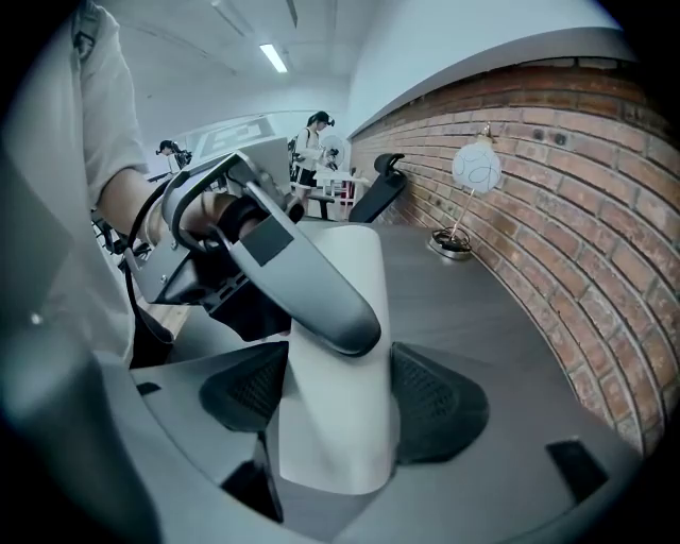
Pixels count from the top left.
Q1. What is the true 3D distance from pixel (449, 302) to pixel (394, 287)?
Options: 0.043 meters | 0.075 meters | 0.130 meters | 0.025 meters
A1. 0.130 meters

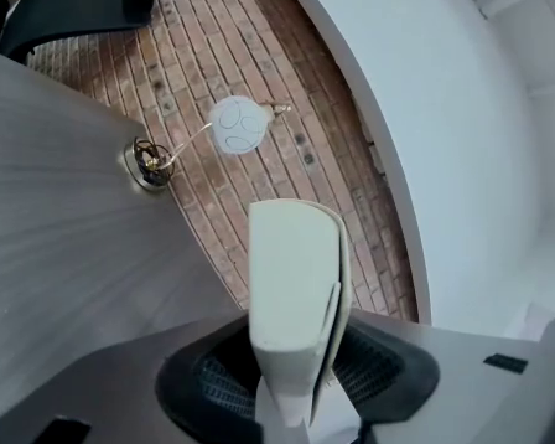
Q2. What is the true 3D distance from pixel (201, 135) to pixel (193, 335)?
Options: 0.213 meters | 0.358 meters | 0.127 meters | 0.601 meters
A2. 0.601 meters

